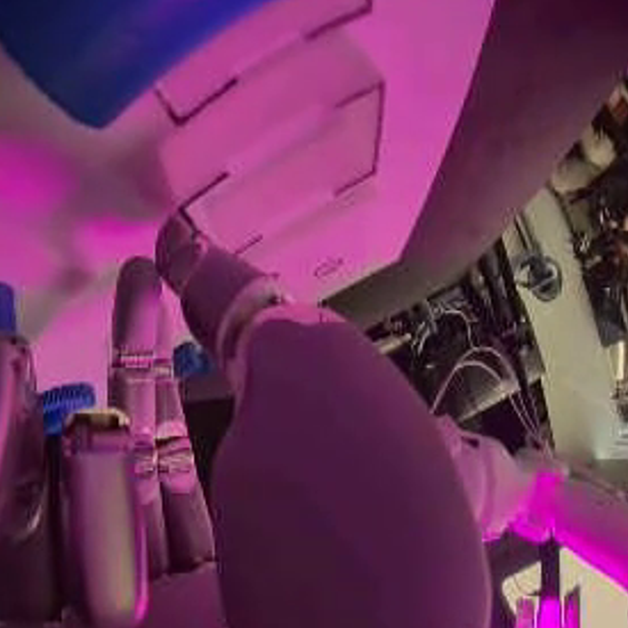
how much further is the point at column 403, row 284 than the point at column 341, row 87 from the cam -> ~37 centimeters
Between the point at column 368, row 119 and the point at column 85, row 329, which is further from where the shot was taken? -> the point at column 85, row 329
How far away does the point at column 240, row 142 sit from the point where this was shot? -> ~8 centimeters
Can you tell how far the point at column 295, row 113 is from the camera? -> ~8 centimeters
